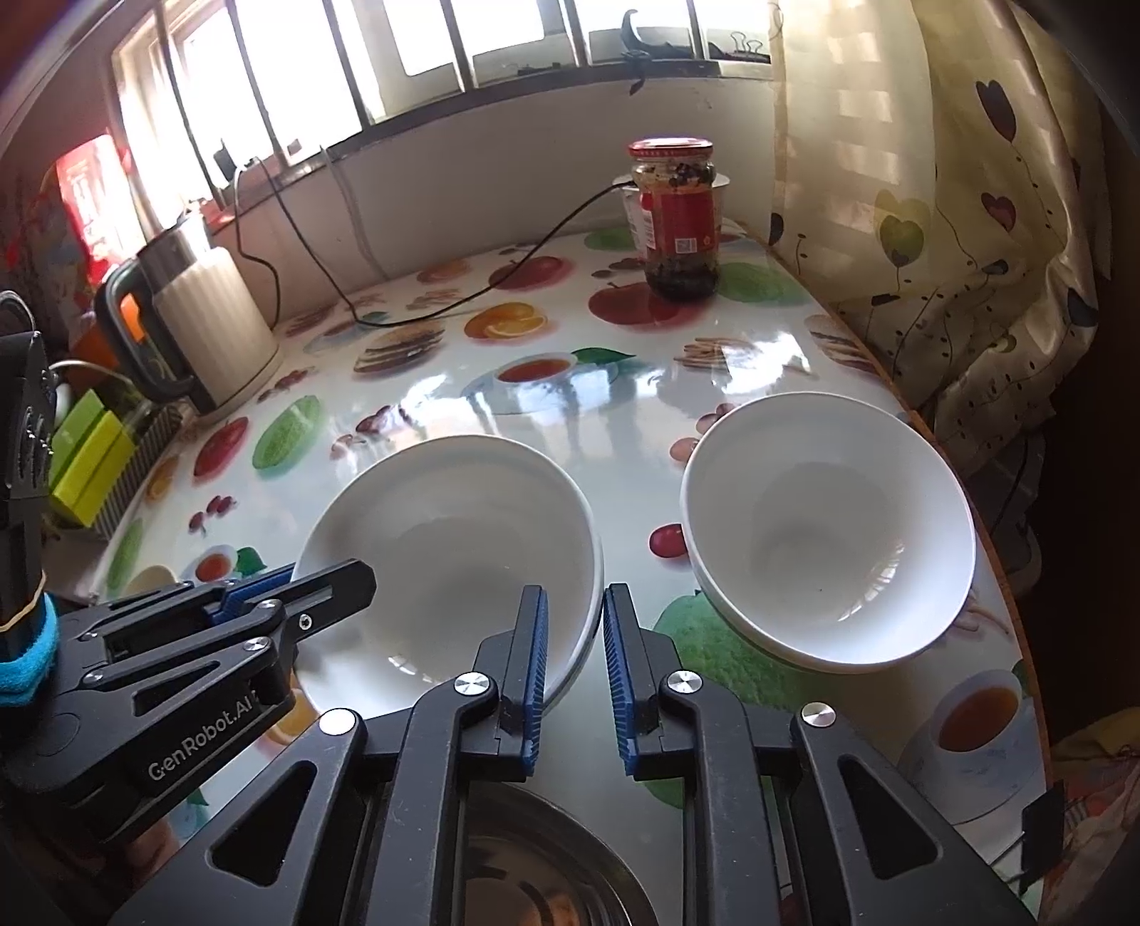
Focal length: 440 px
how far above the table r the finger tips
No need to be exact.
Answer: 2 inches
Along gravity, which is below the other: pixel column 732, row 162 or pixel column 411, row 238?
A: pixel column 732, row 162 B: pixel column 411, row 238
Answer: B
